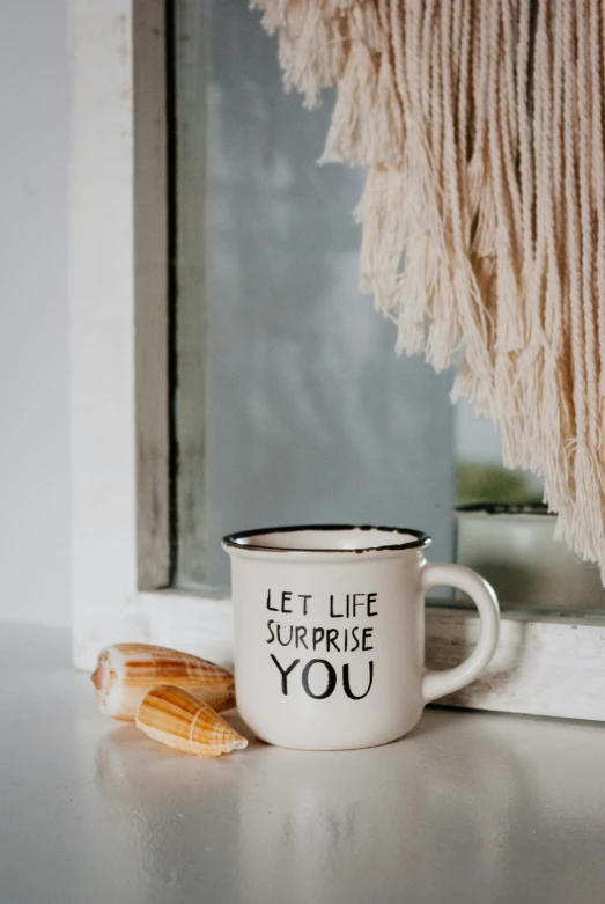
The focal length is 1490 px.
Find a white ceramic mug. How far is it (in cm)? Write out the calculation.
Location: (341, 633)
Opposite edges: (235, 636), (496, 629)
Apparent span = √((496 − 235)² + (636 − 629)²) = 261 px
True span ≈ 10.8 cm
Distance = focal length × true span / apparent span = 1490 × 10.8 / 261 = 61.7 cm
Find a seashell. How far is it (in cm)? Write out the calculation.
Location: (153, 671)
Opposite edges: (90, 676), (234, 680)
Apparent span = √((234 − 90)² + (680 − 676)²) = 144 px
True span ≈ 6.3 cm
Distance = focal length × true span / apparent span = 1490 × 6.3 / 144 = 65.2 cm
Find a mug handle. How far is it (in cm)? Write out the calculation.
Location: (486, 627)
Opposite edges: (458, 690), (466, 568)
Apparent span = √((466 − 458)² + (690 − 568)²) = 122 px
True span ≈ 5.2 cm
Distance = focal length × true span / apparent span = 1490 × 5.2 / 122 = 63.5 cm
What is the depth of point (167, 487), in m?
0.776
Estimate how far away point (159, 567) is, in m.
0.768
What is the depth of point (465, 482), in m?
0.732
